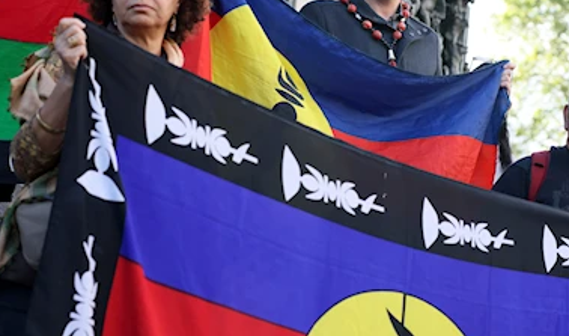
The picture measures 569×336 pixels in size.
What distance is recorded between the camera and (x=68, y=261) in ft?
10.9

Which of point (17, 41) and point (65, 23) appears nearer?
point (65, 23)

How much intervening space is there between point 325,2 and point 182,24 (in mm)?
1830

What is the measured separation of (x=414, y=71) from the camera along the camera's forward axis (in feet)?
19.2

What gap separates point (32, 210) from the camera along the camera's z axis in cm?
354

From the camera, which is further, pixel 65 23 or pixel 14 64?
pixel 14 64

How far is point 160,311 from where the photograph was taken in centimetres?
353

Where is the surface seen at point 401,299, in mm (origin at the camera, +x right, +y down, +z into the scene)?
(351, 394, 4147)

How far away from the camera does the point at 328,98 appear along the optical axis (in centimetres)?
539

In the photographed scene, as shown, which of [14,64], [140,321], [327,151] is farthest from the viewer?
[14,64]

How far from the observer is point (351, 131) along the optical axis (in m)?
5.41

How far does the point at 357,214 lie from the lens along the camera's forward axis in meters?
4.10

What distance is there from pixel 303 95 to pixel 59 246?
209 centimetres

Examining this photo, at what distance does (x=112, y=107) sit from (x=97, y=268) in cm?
44

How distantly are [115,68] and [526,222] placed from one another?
1.69 metres

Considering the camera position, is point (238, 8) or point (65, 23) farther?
point (238, 8)

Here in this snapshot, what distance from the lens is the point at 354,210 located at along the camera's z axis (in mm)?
4097

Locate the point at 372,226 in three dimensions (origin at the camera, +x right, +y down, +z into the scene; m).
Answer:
(0.26, 0.18, 4.14)

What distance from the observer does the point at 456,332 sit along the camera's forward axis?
14.1 ft

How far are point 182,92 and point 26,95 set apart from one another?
42cm

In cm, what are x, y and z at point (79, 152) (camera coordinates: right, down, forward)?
(-51, -4, 342)

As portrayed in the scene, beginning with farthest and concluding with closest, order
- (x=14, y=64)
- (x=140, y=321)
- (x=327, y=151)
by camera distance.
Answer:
(x=14, y=64) > (x=327, y=151) > (x=140, y=321)

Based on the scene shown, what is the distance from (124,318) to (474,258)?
1418 millimetres
